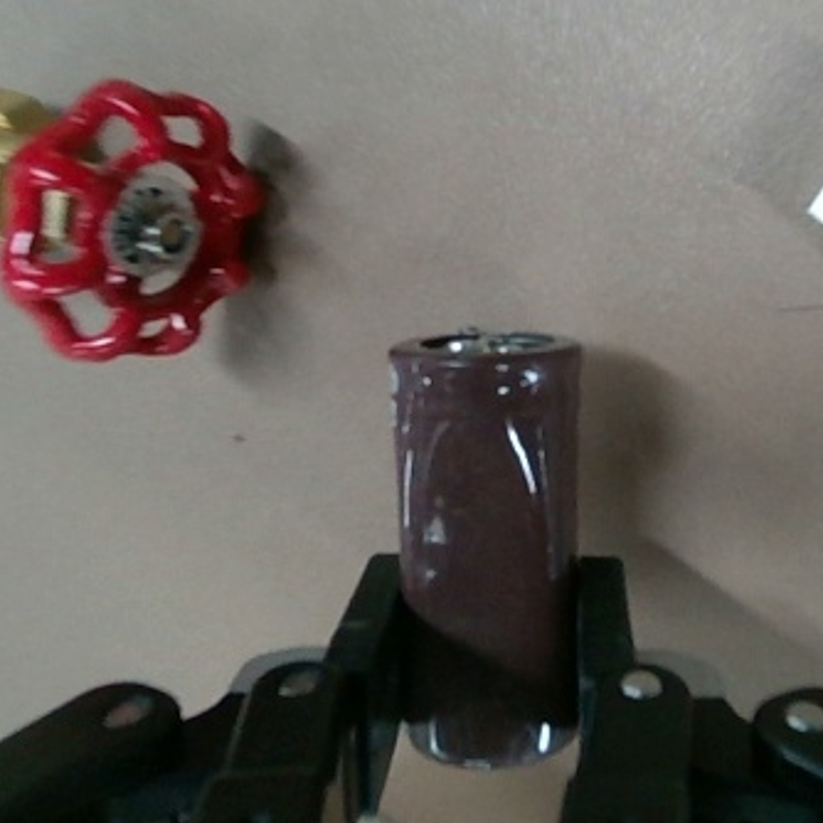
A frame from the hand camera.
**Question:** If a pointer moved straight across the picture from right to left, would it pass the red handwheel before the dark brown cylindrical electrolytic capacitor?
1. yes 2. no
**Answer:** 2

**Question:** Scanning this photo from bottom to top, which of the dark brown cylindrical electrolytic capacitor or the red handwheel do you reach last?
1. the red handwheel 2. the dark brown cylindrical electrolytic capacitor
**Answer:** 1

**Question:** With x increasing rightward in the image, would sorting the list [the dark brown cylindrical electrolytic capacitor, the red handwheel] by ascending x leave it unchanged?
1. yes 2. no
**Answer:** 2

